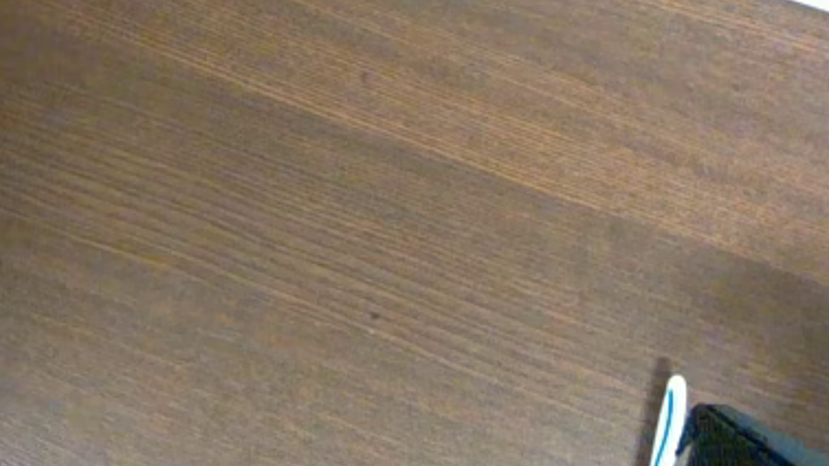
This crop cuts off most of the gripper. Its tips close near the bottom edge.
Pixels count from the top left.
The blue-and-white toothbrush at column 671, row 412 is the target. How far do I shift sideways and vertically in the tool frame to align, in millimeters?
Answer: It's 164 millimeters to the right and 187 millimeters down.
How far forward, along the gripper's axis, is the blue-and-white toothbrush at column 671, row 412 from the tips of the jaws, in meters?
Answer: Roughly 0.207 meters ahead of the tips.
